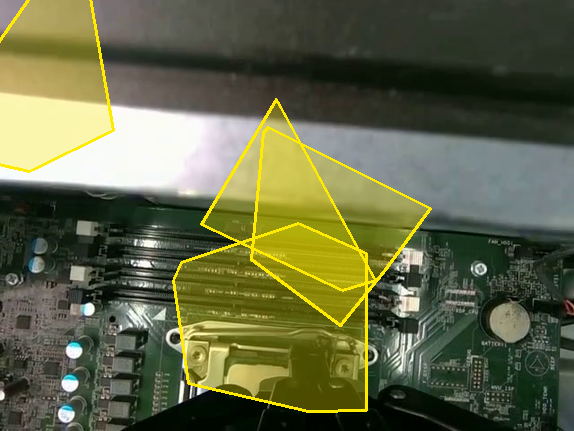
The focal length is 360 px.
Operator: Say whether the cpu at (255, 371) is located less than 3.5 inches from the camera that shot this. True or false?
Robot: False
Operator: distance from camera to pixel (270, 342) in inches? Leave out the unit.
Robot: 6.7
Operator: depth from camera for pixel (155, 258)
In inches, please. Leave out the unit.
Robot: 6.9
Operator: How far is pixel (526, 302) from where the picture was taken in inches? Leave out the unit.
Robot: 7.0
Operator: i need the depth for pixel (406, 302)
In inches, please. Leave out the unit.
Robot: 6.3
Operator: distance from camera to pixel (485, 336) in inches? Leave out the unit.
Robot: 6.9
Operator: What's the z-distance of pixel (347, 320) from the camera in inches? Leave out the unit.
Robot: 6.8
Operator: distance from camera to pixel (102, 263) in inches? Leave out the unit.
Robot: 6.5
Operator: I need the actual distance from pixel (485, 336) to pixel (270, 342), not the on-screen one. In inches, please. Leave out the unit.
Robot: 4.2
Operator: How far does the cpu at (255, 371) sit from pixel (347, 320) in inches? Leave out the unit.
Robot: 2.0
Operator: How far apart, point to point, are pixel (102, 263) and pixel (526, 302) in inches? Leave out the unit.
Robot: 8.2
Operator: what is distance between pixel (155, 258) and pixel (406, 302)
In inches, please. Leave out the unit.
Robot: 4.8
